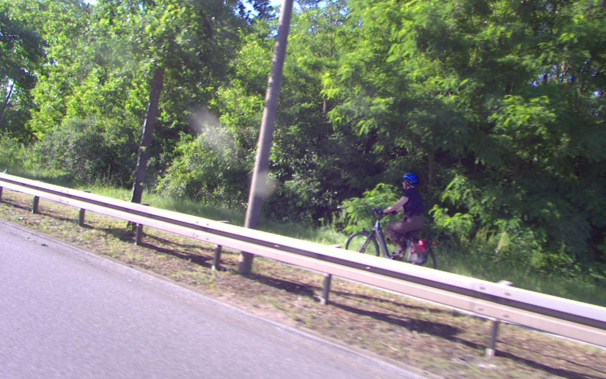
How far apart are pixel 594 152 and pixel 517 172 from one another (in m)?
2.77

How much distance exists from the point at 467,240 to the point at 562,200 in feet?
8.28

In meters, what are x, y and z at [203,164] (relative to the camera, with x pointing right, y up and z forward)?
(-3.17, 0.77, 14.30)

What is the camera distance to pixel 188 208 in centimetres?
1453

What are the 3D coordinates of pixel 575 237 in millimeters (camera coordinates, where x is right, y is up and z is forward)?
(6417, -1085, 10289)

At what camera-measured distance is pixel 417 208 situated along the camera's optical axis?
285 inches

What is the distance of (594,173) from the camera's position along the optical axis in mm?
11230

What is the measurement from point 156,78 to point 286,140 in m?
4.83

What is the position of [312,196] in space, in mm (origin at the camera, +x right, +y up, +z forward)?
(309, -207, 13695)

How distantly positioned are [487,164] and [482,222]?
7.15 ft

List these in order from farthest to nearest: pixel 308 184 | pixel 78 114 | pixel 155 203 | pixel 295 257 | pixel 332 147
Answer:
pixel 78 114 > pixel 155 203 > pixel 308 184 > pixel 332 147 > pixel 295 257

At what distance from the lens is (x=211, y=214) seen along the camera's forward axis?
13837 millimetres

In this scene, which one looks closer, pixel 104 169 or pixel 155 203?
pixel 155 203

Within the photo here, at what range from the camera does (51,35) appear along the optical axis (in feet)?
35.5

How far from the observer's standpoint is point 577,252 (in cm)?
1012

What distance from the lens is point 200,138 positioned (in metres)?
19.8

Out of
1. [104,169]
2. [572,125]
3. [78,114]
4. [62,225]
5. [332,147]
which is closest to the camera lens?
[62,225]

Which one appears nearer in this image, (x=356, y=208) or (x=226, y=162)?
(x=356, y=208)

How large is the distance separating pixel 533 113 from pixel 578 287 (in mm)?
3227

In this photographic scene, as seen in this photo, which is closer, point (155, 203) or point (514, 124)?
point (514, 124)

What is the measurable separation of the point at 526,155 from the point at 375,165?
165 inches

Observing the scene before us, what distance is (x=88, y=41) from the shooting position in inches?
389

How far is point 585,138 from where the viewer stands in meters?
9.47
